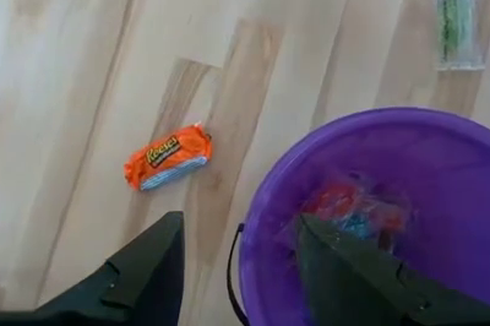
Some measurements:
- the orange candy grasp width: 3.7 centimetres
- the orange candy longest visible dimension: 8.1 centimetres
